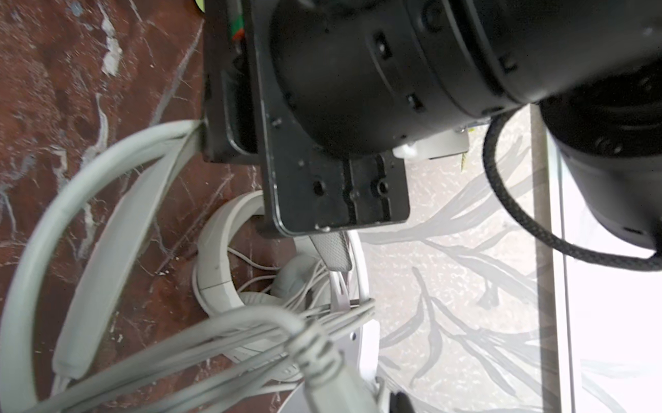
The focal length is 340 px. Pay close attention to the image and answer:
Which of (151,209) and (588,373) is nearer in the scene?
(151,209)

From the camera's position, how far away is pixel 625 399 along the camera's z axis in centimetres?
48.8

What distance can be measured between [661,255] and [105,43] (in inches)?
15.47

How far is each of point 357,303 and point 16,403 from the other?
0.16 m

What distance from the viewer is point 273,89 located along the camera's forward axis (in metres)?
0.10

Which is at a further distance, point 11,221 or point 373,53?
point 11,221

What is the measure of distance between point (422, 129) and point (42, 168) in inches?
11.59

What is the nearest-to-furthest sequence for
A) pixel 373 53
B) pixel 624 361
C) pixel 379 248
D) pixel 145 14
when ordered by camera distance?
pixel 373 53 < pixel 145 14 < pixel 624 361 < pixel 379 248

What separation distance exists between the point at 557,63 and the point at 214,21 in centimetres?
10.1

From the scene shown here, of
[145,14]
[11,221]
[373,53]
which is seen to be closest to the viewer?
[373,53]

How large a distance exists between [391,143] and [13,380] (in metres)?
0.13

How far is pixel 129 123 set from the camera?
1.084 ft

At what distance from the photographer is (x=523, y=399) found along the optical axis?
1.826ft

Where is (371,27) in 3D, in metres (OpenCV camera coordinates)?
(0.009, -0.037, 0.077)

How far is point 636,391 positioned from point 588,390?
0.212 ft

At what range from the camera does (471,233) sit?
2.074ft

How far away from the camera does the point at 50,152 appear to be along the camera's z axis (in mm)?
279

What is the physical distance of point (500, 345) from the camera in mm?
584

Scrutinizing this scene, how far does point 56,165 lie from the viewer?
282mm

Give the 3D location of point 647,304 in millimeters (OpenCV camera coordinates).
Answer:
(496, 144, 489)

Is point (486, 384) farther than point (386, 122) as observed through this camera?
Yes

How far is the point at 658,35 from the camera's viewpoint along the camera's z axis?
0.178 ft

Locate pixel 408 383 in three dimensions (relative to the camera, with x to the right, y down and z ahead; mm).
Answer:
(153, 321, 653)
